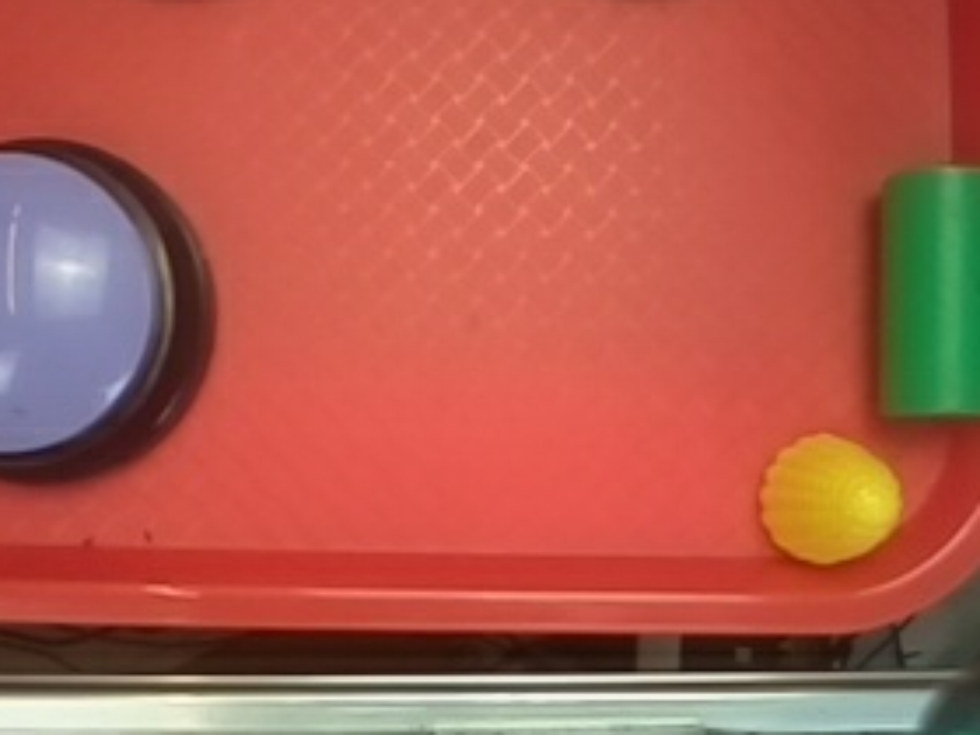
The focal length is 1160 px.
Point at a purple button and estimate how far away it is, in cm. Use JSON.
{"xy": [19, 302], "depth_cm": 26.7}
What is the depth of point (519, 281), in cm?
30.6
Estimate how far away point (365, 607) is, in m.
0.288
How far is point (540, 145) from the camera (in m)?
0.308
